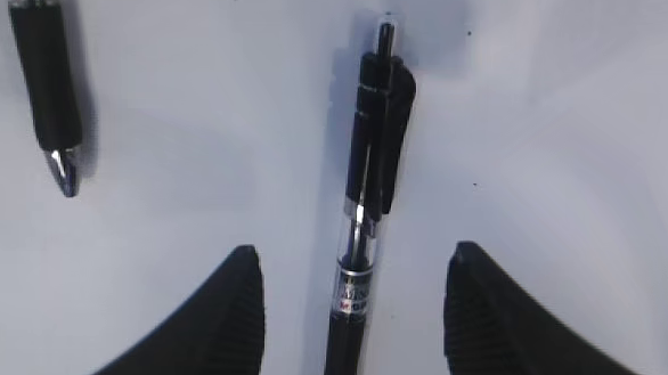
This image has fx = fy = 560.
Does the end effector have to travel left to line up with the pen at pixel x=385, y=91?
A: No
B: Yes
A
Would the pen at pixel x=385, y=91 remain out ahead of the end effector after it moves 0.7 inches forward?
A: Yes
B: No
A
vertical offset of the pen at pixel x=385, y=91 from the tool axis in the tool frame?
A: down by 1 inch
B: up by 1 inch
B
